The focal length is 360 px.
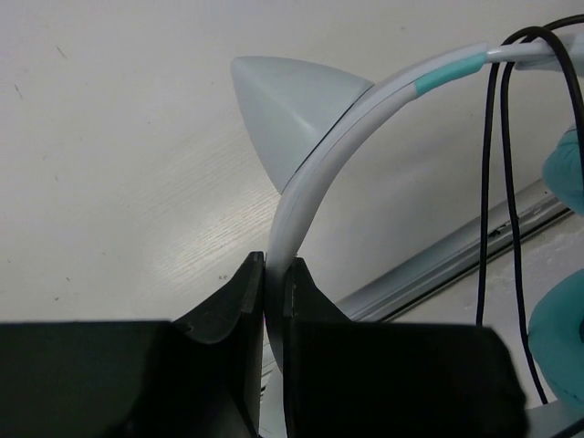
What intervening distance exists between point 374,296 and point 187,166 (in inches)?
9.14

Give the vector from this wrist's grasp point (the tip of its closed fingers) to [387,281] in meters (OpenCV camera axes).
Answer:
(0.102, 0.043, 0.210)

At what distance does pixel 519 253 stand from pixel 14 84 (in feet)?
1.795

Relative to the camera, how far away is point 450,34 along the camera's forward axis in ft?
1.124

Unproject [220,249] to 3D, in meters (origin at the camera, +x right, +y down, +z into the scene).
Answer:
(-0.074, 0.028, 0.371)

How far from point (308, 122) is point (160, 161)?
29.5cm

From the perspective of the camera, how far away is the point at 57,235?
1.261ft

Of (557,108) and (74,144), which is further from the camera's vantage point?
(74,144)

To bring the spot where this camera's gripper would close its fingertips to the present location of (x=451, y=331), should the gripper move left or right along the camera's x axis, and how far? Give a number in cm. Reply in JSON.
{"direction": "right", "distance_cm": 2.1}

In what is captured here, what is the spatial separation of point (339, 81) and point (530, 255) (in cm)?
31.7

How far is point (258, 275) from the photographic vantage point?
0.117 m

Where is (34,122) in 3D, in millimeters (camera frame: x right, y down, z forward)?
(-278, -107, 382)

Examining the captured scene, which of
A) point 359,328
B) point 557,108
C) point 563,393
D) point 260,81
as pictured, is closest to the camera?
point 359,328

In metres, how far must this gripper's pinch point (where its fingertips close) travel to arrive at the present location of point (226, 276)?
0.234

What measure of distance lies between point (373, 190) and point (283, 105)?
251 millimetres

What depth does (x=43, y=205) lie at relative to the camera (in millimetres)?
384

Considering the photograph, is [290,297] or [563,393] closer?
[290,297]

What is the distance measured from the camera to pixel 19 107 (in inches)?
15.05

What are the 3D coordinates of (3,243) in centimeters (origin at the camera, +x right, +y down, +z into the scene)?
(-31.8, 2.3, 39.0)

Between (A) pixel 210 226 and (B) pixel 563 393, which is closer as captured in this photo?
(B) pixel 563 393

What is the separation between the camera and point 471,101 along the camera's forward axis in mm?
344

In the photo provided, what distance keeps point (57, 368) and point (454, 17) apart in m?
0.415

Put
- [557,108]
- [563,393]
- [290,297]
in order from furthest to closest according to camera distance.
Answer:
[557,108], [563,393], [290,297]

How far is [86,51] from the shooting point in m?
0.374

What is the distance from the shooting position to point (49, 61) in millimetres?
377

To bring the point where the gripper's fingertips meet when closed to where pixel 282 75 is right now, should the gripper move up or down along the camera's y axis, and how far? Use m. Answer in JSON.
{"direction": "up", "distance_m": 0.066}

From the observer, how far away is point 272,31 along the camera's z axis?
14.04 inches
